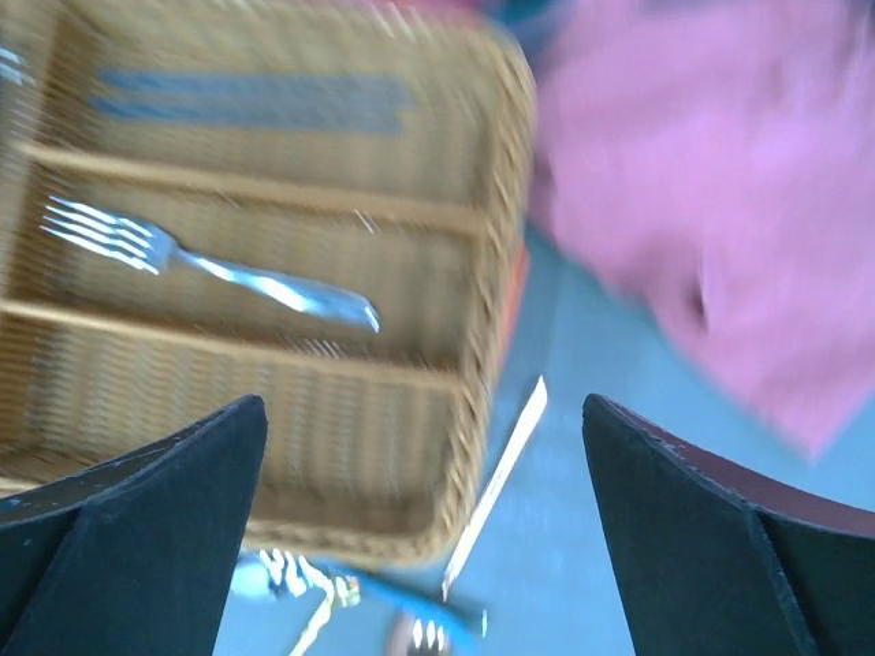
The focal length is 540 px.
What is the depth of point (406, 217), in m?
0.287
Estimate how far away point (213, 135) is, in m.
0.338
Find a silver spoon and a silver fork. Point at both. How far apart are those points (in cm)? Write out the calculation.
Silver spoon: at (414, 636), depth: about 33.3 cm
Silver fork: at (123, 238), depth: about 33.2 cm
Difference across the image: about 30.8 cm
Depth difference = 33.3 - 33.2 = 0.1 cm
Straight-line distance = sqrt(difference across the image^2 + depth difference^2) = sqrt(30.8^2 + 0.1^2) = 30.8 cm
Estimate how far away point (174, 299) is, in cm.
33.6
